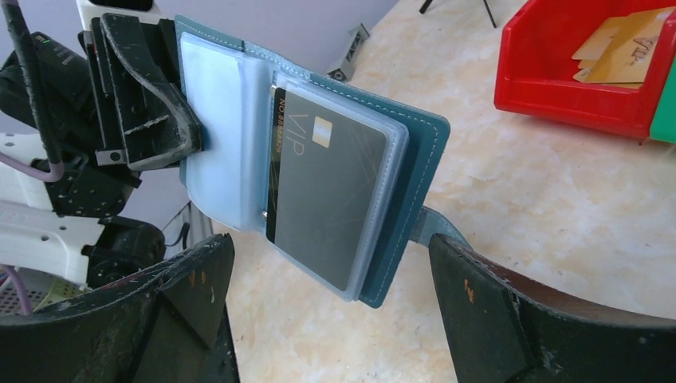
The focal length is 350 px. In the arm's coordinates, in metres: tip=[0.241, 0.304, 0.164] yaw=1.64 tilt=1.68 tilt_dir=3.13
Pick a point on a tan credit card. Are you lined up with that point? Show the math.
Tan credit card: at (590, 52)
Where the gripper would land if lowered straight down: (341, 252)
Gap right in the image ~ 0.192 m
Gap up in the image ~ 0.215 m
Image right, in the arm's axes = (cos(yaw), sin(yaw)) = (cos(1.64), sin(1.64)) = (-0.069, 0.998)
Image up, in the arm's axes = (-sin(yaw), cos(yaw)) = (-0.998, -0.069)
Move = gap right * image right + gap up * image up = 0.192 * (-0.069, 0.998) + 0.215 * (-0.998, -0.069) = (-0.228, 0.177) m
Target = tip + move = (0.241, 0.304) + (-0.228, 0.177) = (0.013, 0.481) m
Distance to move = sqrt((-0.228)**2 + 0.177**2) = 0.289 m
Lined up (within 0.02 m)? 0.289 >= 0.02, so no
